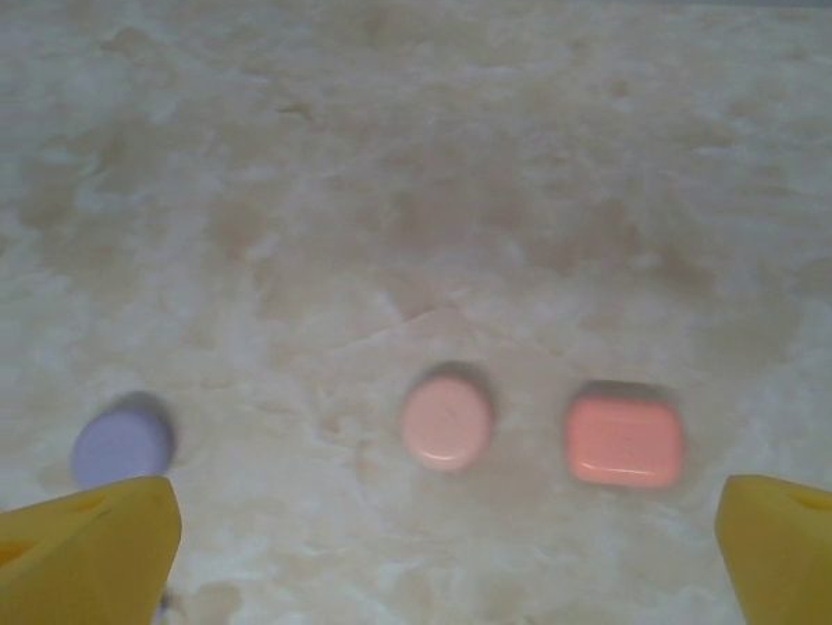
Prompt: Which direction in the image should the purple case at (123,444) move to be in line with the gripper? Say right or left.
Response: right

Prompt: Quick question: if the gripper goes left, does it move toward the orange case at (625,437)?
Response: no

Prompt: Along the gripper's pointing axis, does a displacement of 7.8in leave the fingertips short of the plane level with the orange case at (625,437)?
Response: no

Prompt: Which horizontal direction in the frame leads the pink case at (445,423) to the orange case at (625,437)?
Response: right

